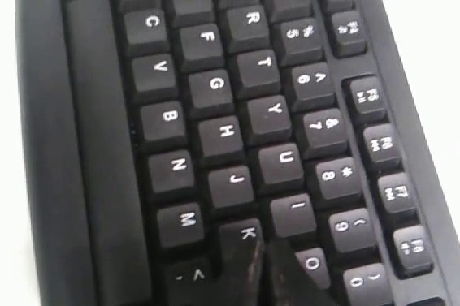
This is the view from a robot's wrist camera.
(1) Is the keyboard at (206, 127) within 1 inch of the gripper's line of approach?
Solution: No
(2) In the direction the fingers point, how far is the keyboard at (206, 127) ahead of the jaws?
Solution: Approx. 0.040 metres.
